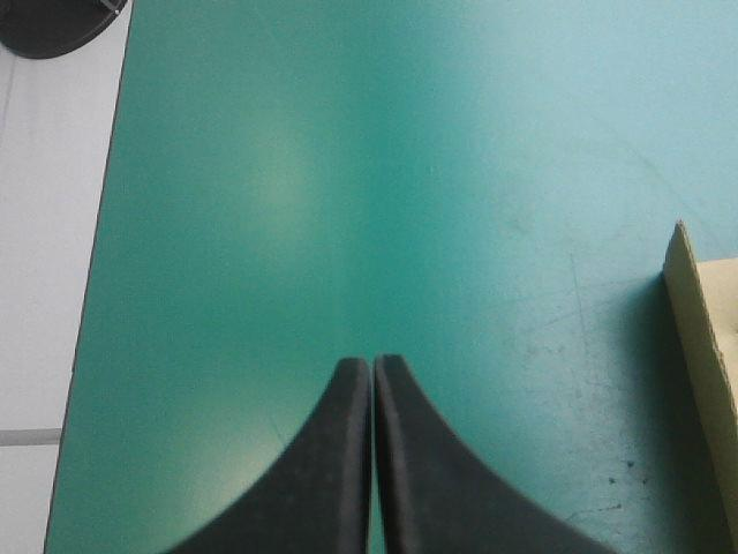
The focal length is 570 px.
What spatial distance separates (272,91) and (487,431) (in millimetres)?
304

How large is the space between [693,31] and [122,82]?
17.76 inches

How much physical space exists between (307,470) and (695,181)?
363 mm

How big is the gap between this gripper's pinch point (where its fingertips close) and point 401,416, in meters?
0.031

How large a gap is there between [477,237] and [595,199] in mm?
78

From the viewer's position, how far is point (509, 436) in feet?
1.109

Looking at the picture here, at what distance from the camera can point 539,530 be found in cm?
6.1

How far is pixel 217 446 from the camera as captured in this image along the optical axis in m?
0.380

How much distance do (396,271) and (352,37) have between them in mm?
203

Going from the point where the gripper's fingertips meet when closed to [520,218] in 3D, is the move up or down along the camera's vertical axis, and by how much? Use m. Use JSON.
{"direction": "up", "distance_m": 0.051}

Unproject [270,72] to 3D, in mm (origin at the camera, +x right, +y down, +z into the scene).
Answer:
(-77, -145, 471)

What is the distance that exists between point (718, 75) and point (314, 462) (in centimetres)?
40.9

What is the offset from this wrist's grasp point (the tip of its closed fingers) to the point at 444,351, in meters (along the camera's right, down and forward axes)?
(0.049, 0.034, 0.243)

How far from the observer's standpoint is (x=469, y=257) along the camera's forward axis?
1.243ft

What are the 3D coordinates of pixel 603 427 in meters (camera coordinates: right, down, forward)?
(0.136, 0.102, 0.328)

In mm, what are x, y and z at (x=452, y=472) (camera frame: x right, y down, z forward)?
(11, 29, 75)

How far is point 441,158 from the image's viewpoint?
40.8 cm

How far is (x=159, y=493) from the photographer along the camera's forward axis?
1.244ft

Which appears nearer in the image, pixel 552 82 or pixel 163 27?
pixel 552 82

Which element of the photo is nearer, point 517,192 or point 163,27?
point 517,192

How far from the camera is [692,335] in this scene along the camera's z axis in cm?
31.0

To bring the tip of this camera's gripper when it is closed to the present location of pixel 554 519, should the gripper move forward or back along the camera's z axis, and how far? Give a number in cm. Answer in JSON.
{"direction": "back", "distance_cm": 5.6}

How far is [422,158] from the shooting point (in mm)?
411

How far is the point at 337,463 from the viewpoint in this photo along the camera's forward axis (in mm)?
78

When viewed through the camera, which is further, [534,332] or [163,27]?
[163,27]
